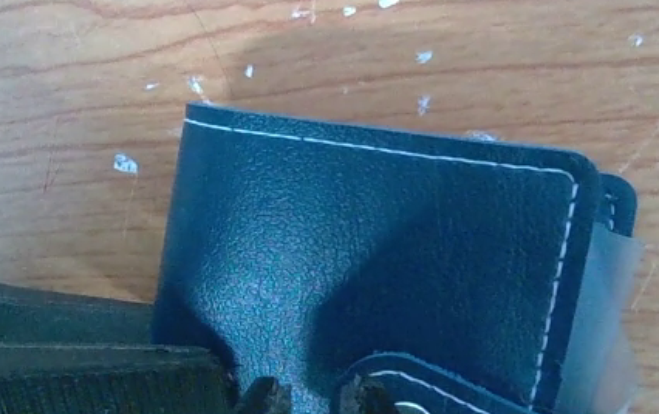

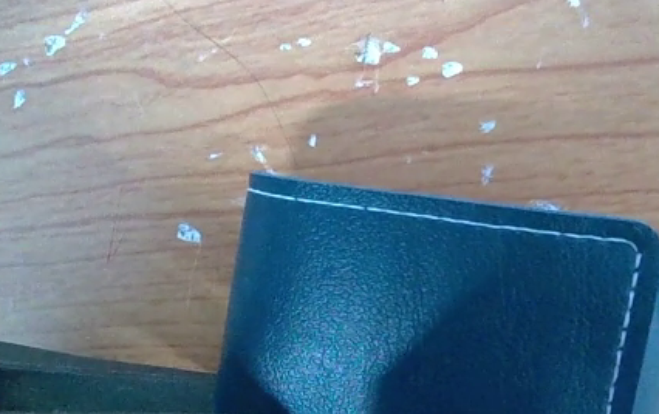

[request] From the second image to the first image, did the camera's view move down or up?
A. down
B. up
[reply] A
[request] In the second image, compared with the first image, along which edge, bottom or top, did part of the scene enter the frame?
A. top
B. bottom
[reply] A
